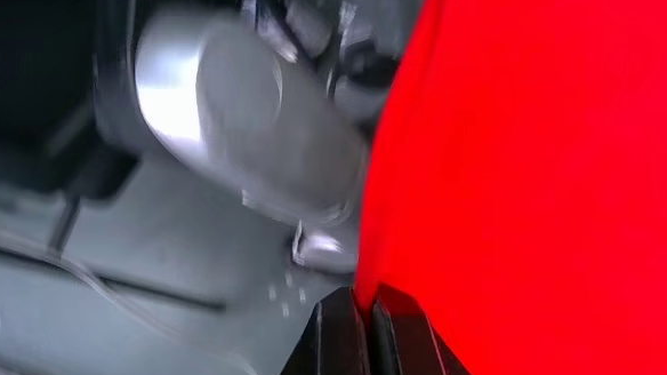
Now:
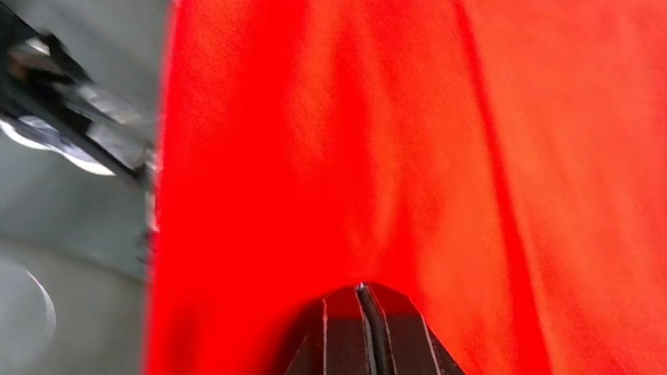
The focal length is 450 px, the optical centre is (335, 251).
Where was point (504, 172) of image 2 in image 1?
out of view
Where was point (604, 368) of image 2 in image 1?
out of view
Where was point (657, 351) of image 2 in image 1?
out of view
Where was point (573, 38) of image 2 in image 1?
out of view
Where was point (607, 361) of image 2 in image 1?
out of view
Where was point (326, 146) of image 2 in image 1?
out of view
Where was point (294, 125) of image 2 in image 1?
out of view
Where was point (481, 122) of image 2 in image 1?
out of view
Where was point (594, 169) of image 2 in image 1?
out of view
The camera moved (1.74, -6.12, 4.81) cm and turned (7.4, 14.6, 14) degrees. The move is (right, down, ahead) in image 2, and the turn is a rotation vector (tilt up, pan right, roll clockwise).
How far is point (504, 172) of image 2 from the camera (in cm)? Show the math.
In image 1: out of view, so can't triangulate
Estimated depth ≈ 10.9 cm
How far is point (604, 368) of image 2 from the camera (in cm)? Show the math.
In image 1: out of view, so can't triangulate
Estimated depth ≈ 10.0 cm
